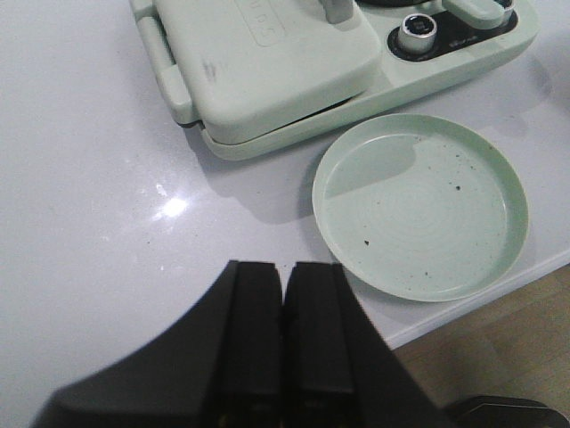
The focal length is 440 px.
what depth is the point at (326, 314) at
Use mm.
Roughly 91 mm.
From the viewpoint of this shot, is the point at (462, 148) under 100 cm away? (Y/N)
Y
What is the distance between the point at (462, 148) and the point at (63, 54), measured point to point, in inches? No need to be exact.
Just about 18 in.
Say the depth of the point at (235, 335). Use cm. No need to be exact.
8 cm.
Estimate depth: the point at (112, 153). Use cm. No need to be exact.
Around 44 cm.
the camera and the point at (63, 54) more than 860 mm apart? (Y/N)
N
